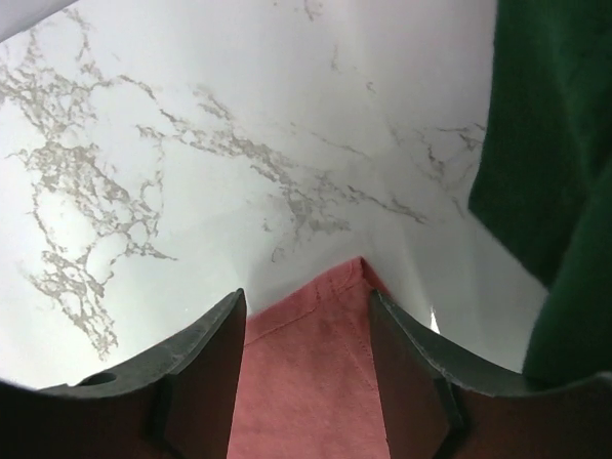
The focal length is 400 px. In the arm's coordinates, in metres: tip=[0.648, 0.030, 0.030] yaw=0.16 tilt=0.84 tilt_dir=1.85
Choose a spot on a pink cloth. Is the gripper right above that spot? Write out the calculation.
Pink cloth: pixel (309, 432)
Where the gripper would land: (308, 298)
Error right in the image: about -0.001 m
Error up in the image: about -0.057 m
Image right, in the arm's axes = (cos(yaw), sin(yaw)) = (cos(0.16), sin(0.16)) = (0.987, 0.159)
Image up, in the arm's axes = (-sin(yaw), cos(yaw)) = (-0.159, 0.987)
Move = error right * image right + error up * image up = -0.001 * (0.987, 0.159) + (-0.057) * (-0.159, 0.987) = (0.008, -0.056) m
Target = tip + move = (0.648, 0.030) + (0.008, -0.056) = (0.656, -0.026) m
Distance to move = sqrt(0.008^2 + (-0.056)^2) = 0.057 m
Lined up (within 0.02 m)? 0.057 >= 0.02, so no
